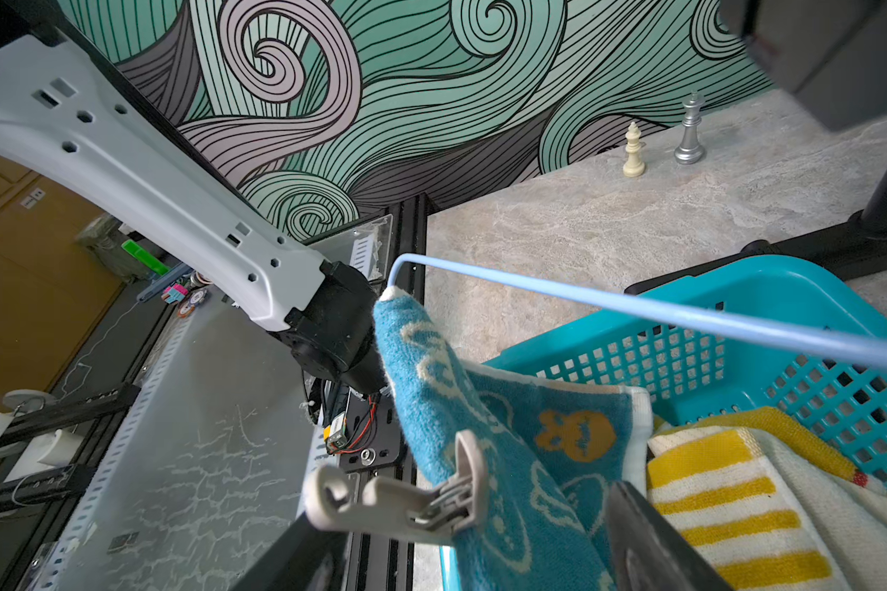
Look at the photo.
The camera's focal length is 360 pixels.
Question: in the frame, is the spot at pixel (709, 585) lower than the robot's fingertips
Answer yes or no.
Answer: Yes

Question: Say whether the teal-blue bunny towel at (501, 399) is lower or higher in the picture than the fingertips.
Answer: Higher

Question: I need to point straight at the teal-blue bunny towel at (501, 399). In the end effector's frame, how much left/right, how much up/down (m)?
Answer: right 0.021 / down 0.075

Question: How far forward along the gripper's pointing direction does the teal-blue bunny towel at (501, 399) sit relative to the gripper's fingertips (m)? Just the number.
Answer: 0.122

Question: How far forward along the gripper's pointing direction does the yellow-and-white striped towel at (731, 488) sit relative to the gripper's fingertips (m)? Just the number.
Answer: 0.061

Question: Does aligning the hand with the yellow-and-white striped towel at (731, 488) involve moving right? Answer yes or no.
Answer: Yes

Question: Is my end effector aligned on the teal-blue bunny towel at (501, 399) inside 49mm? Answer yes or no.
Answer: No

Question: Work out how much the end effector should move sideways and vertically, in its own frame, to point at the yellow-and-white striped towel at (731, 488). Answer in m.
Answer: right 0.134 / down 0.077

